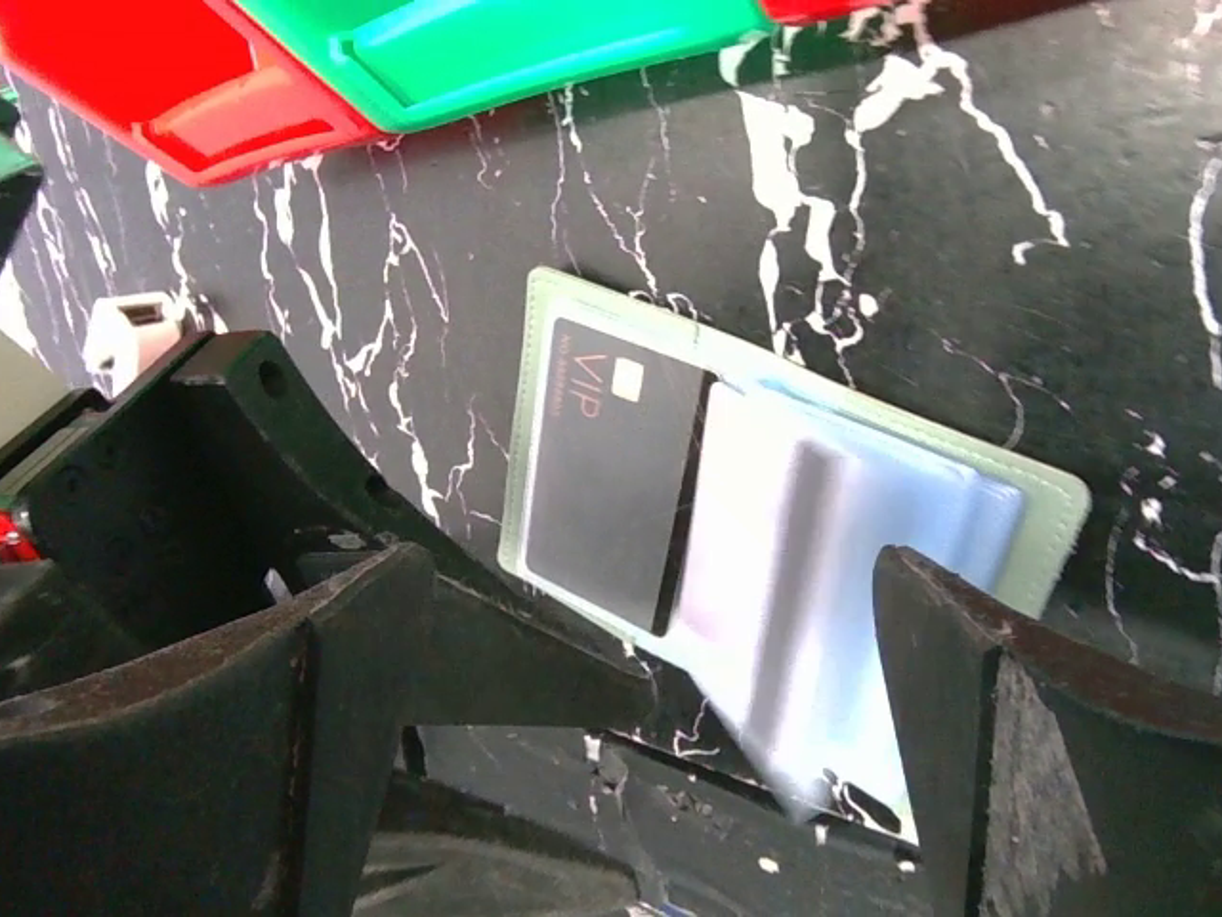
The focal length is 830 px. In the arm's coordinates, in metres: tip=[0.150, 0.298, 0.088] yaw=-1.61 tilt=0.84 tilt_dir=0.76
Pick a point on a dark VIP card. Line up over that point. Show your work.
Dark VIP card: pixel (625, 396)
Going straight down, the gripper lands at: (824, 470)
Gap right in the image ≈ -0.059 m
Gap up in the image ≈ 0.010 m
Image right, in the arm's axes = (cos(yaw), sin(yaw)) = (cos(-1.61), sin(-1.61)) = (-0.039, -0.999)
Image up, in the arm's axes = (-sin(yaw), cos(yaw)) = (0.999, -0.039)
Move = gap right · image right + gap up · image up = -0.059 · (-0.039, -0.999) + 0.010 · (0.999, -0.039) = (0.012, 0.059) m
New position = tip + move = (0.150, 0.298) + (0.012, 0.059) = (0.162, 0.357) m
Length of the move = √(0.012² + 0.059²) = 0.060 m
Lined up already (within 0.02 m)? 0.060 ≥ 0.02, so no
